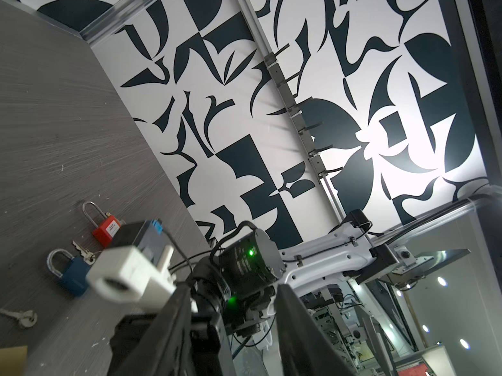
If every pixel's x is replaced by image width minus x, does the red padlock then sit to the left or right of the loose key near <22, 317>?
left
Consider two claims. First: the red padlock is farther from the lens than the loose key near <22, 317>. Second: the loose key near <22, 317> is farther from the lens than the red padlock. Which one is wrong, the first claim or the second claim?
the second claim
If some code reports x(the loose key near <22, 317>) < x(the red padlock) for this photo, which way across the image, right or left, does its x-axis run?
right
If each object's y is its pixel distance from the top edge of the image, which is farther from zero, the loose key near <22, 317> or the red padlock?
the loose key
